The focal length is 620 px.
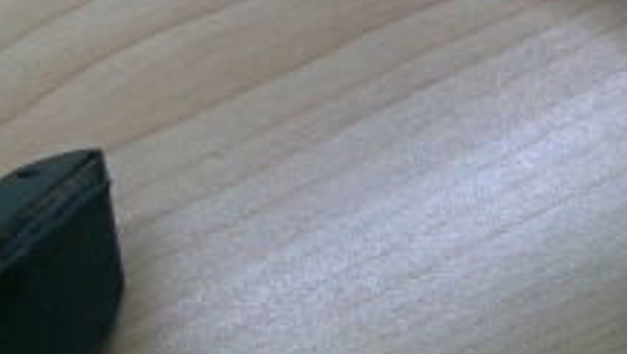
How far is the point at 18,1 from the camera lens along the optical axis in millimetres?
127

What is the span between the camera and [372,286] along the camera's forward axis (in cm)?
10.1

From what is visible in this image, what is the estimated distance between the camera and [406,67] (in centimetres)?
11.7

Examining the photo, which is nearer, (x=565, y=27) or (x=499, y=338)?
(x=499, y=338)

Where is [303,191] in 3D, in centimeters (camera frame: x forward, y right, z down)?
(10.8, -0.1, 0.3)

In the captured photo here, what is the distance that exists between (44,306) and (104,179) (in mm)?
19

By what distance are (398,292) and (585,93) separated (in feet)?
0.171

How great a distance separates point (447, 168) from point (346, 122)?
0.020m

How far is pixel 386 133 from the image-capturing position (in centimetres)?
11.1

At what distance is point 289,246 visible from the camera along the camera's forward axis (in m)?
0.104

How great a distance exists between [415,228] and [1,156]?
0.073 meters

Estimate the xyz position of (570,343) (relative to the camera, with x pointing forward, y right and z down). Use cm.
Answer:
(9.5, 4.1, 2.6)

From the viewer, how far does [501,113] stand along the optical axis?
0.112 metres

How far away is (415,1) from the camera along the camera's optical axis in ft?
0.402

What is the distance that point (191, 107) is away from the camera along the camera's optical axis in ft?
0.379

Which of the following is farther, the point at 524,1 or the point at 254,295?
the point at 524,1

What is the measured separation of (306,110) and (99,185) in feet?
0.138

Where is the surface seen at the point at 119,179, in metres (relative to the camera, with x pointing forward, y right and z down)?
(0.111, -0.033, 0.001)

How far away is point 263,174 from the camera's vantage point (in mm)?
110
